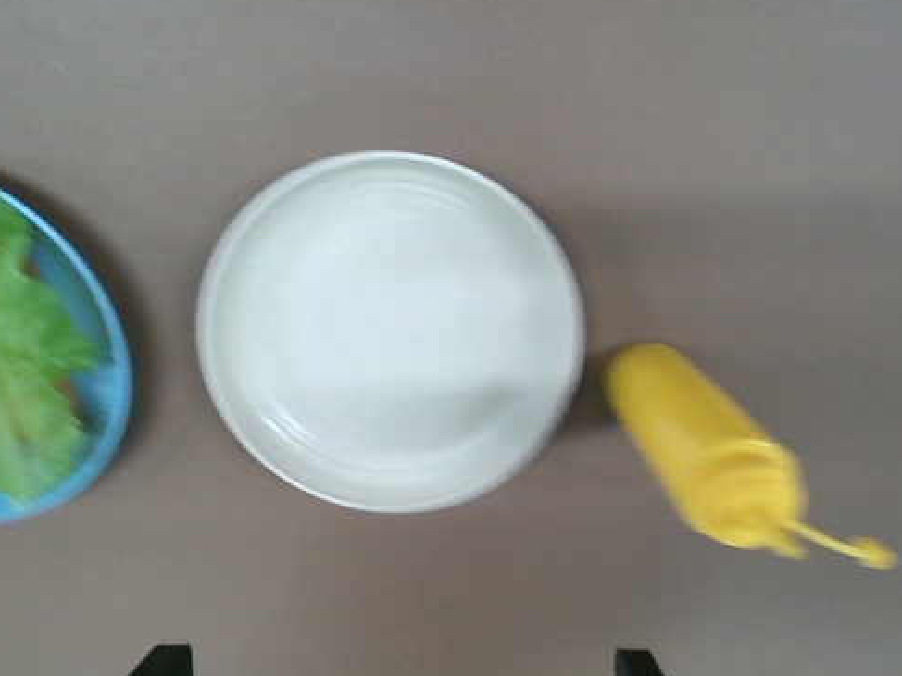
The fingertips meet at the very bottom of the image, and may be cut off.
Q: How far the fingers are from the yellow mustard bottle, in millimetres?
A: Distance from the claw tips to the yellow mustard bottle is estimated at 173 mm.
